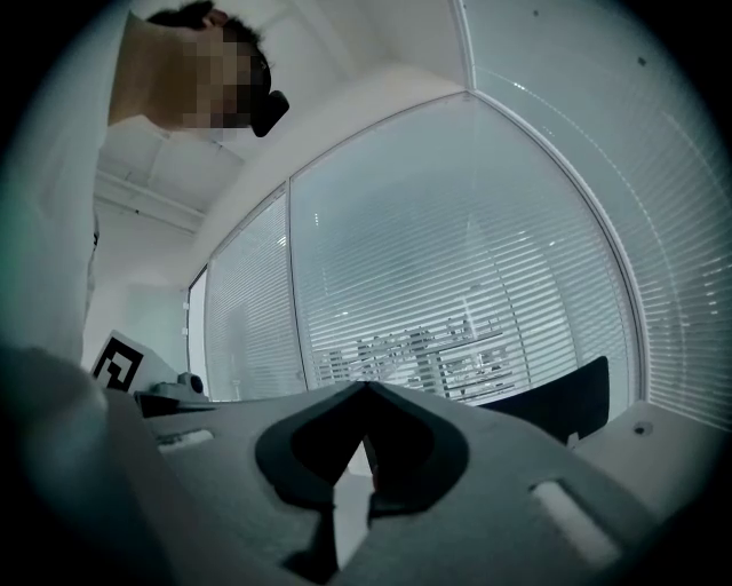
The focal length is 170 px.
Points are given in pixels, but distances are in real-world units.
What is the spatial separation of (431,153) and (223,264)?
139.8cm

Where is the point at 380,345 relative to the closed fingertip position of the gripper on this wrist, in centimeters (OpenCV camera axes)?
(4.6, 10.4, 38.8)

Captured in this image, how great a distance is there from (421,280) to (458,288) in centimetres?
10.3

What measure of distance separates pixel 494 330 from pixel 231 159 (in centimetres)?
244.1

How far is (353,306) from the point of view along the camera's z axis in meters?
0.55

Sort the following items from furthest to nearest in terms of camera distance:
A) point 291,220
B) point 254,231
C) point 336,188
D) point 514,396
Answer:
point 254,231 > point 291,220 > point 336,188 > point 514,396

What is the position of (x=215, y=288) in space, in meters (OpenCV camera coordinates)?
(-1.111, -0.020, 1.031)

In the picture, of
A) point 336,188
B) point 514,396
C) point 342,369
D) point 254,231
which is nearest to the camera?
point 514,396

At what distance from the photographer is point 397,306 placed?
0.49m

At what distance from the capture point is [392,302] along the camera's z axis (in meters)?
0.50

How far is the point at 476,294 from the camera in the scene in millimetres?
411

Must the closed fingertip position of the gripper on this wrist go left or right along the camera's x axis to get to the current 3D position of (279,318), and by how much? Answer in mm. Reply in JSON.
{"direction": "left", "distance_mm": 362}

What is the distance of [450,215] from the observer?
0.47 metres

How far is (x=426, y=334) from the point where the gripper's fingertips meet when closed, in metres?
0.39

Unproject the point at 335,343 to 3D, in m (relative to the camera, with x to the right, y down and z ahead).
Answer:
(-0.104, 0.173, 0.554)

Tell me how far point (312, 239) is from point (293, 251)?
0.11 meters

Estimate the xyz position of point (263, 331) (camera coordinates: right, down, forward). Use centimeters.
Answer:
(-47.6, 18.2, 71.7)

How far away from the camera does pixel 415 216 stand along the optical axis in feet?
1.67

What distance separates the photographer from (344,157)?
69.2cm

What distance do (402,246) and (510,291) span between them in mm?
331

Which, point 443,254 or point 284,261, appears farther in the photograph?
point 284,261

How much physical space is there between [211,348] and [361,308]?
4.092ft

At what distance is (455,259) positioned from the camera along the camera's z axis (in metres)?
0.45

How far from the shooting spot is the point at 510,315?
0.37m

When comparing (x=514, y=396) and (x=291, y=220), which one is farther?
(x=291, y=220)

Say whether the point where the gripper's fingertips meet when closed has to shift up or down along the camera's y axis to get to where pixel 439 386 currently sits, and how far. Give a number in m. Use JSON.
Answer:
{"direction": "down", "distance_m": 0.200}

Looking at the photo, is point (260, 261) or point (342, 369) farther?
point (260, 261)
